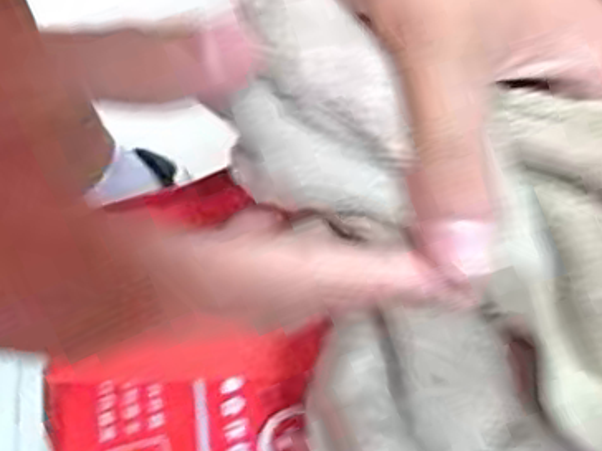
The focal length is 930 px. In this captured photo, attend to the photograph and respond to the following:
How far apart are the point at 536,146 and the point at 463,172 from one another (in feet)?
0.077

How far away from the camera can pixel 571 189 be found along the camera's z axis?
0.722 feet

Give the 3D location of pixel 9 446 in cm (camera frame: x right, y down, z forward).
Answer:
(-25.4, 19.7, 87.8)

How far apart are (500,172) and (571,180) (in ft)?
0.058

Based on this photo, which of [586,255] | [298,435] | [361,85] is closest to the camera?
[586,255]

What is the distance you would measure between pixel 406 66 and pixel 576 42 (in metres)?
0.047

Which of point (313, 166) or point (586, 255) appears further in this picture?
point (313, 166)

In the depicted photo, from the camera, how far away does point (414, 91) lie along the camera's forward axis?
0.757 feet

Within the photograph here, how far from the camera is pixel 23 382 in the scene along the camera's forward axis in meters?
0.898

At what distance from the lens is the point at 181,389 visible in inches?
15.55

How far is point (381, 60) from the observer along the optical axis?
0.238m

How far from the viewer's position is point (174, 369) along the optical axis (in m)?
0.398

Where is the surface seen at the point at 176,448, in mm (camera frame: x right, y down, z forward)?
(-49, 89, 383)

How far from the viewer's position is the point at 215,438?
0.382m

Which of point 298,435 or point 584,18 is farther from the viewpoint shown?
point 298,435

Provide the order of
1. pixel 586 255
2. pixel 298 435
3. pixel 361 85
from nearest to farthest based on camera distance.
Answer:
pixel 586 255
pixel 361 85
pixel 298 435

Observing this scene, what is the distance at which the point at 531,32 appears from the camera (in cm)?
23.8

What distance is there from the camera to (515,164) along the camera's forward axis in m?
0.228

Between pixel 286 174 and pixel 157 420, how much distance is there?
177 mm

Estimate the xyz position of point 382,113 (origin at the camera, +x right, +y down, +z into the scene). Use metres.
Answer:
(0.021, -0.028, 0.233)

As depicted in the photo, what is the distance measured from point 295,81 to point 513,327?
0.284 ft
